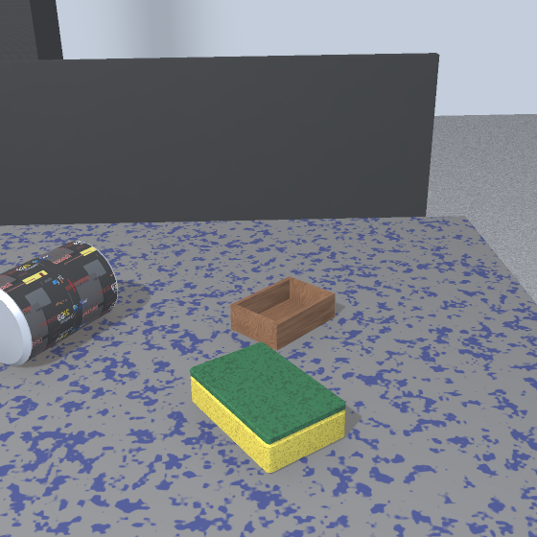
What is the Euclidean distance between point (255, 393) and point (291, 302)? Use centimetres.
19.2

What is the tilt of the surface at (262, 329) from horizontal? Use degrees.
90

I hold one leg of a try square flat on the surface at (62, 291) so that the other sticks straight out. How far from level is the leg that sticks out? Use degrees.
31

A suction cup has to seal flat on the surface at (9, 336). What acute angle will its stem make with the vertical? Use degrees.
90

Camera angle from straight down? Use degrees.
66

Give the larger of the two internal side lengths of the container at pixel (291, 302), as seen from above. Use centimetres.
7.1

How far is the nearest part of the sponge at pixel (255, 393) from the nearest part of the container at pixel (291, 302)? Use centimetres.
3.7

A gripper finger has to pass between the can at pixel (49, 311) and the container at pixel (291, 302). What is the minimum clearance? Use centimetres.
10.3

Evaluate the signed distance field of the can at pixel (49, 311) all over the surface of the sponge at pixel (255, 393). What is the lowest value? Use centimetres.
13.0

